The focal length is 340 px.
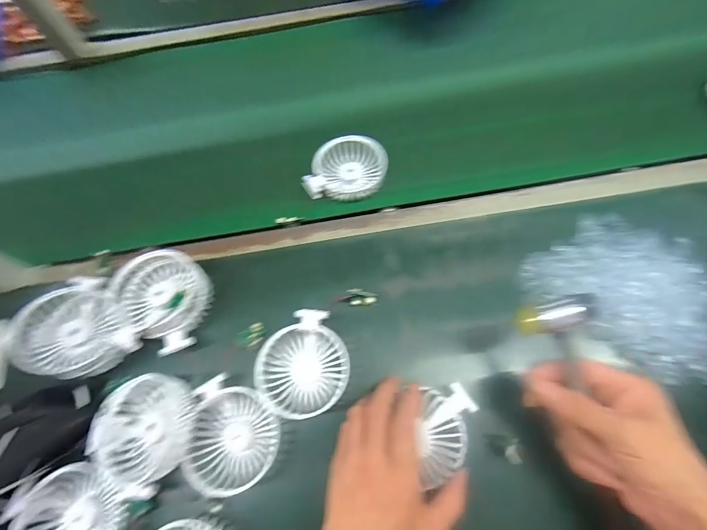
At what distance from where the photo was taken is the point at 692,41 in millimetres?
503

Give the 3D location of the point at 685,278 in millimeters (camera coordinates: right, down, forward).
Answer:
(359, 15, 369)

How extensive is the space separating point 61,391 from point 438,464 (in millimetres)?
361

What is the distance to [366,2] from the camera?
60.0 centimetres

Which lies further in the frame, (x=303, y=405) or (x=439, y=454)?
(x=303, y=405)

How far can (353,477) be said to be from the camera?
0.273 m

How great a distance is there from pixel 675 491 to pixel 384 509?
0.623 feet

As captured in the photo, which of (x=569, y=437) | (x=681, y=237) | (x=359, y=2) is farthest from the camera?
(x=359, y=2)

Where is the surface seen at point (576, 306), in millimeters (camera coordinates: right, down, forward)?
(175, 32, 267)

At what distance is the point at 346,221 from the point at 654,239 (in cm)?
35.8

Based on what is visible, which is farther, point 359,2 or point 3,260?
point 359,2

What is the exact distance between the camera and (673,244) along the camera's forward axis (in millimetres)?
385

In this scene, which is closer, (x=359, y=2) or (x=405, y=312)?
(x=405, y=312)

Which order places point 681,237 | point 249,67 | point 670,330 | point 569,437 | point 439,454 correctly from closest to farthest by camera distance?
point 569,437, point 439,454, point 670,330, point 681,237, point 249,67

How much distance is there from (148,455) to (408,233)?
0.351 m

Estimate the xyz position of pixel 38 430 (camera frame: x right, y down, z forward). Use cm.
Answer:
(-29.2, 15.4, 31.6)

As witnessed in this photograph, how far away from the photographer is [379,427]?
0.286 metres

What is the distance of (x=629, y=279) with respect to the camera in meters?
0.372

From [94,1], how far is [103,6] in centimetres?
1.6

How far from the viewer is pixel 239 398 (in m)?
0.360

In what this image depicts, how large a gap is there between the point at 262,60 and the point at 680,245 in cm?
77.5

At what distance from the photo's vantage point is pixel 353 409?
1.004 ft

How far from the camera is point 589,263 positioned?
383 mm
